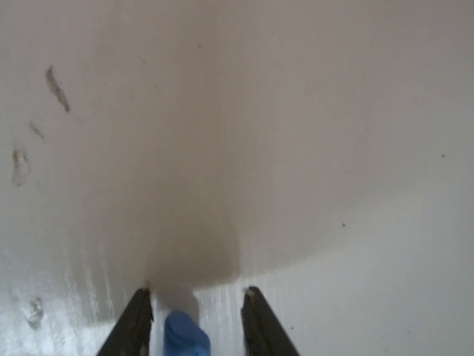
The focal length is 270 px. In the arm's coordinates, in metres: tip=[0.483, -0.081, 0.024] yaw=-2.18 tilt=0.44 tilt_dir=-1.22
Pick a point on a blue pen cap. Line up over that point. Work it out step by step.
Blue pen cap: pixel (185, 344)
Spot straight below the gripper: (187, 289)
Error right in the picture ≈ -0.004 m
Error up in the picture ≈ -0.009 m
Picture right, in the arm's axes = (cos(yaw), sin(yaw)) = (cos(-2.18), sin(-2.18)) = (-0.572, -0.820)
Picture up, in the arm's axes = (-sin(yaw), cos(yaw)) = (0.820, -0.572)
Move = error right * picture right + error up * picture up = -0.004 * (-0.572, -0.820) + (-0.009) * (0.820, -0.572) = (-0.005, 0.008) m
Goal = tip + move = (0.483, -0.081) + (-0.005, 0.008) = (0.478, -0.073) m
Length of the move = sqrt((-0.005)^2 + 0.008^2) = 0.009 m
Lined up to begin with (within 0.02 m)? 0.009 < 0.02, so yes
